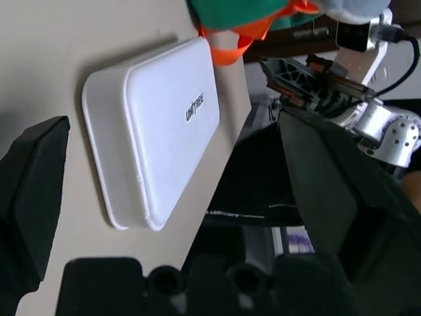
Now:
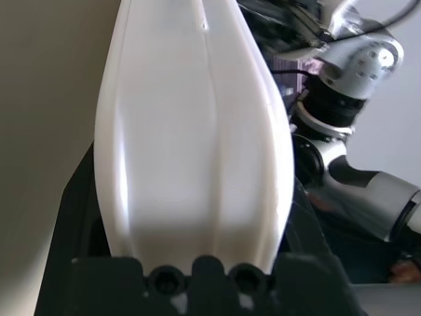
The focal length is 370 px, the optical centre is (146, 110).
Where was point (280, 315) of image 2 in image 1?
on the gripper
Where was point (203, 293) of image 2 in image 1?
on the gripper
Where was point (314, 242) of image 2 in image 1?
on the gripper
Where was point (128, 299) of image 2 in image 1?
on the gripper
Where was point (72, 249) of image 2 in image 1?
on the gripper
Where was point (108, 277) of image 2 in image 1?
on the gripper
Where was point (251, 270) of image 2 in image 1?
on the gripper
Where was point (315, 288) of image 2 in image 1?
on the gripper
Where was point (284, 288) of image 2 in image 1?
on the gripper
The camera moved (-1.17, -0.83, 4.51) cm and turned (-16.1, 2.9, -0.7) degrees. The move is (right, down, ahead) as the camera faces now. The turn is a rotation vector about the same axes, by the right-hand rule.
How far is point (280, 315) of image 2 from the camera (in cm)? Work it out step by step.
Match in image 1: it moves with the camera, so can't triangulate
Depth ≈ 5.5 cm
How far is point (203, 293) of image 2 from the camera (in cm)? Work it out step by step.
Match in image 1: it moves with the camera, so can't triangulate
Depth ≈ 5.8 cm
